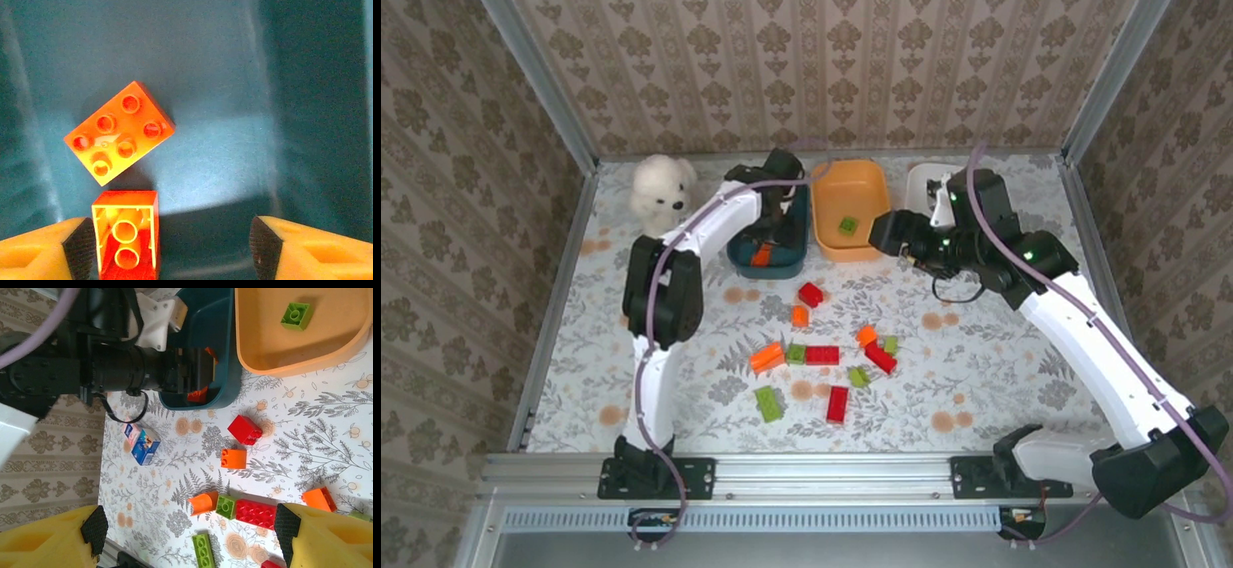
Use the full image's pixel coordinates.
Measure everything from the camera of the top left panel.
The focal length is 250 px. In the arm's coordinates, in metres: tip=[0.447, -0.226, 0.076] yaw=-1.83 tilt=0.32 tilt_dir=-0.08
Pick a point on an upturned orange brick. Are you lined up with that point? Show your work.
Upturned orange brick: at (125, 246)
Where the gripper would land: (176, 183)
Gap right in the picture ≈ -0.027 m
Gap up in the picture ≈ -0.028 m
Picture right, in the arm's axes = (cos(yaw), sin(yaw)) = (cos(-1.83), sin(-1.83)) = (-0.256, -0.967)
Picture up, in the arm's axes = (-sin(yaw), cos(yaw)) = (0.967, -0.256)
Move = gap right × picture right + gap up × picture up = -0.027 × (-0.256, -0.967) + (-0.028) × (0.967, -0.256) = (-0.020, 0.033) m
Target = tip + move = (0.447, -0.226) + (-0.020, 0.033) = (0.427, -0.193) m
Length of the move = √((-0.020)² + 0.033²) = 0.039 m
Lined up (within 0.02 m)? 0.039 ≥ 0.02, so no
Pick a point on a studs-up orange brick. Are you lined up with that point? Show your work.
Studs-up orange brick: at (119, 138)
Where the gripper would land: (176, 183)
Gap right in the picture ≈ -0.028 m
Gap up in the picture ≈ 0.030 m
Picture right, in the arm's axes = (cos(yaw), sin(yaw)) = (cos(-1.83), sin(-1.83)) = (-0.256, -0.967)
Picture up, in the arm's axes = (-sin(yaw), cos(yaw)) = (0.967, -0.256)
Move = gap right × picture right + gap up × picture up = -0.028 × (-0.256, -0.967) + 0.030 × (0.967, -0.256) = (0.036, 0.019) m
Target = tip + move = (0.447, -0.226) + (0.036, 0.019) = (0.483, -0.207) m
Length of the move = √(0.036² + 0.019²) = 0.041 m
Lined up (within 0.02 m)? 0.041 ≥ 0.02, so no
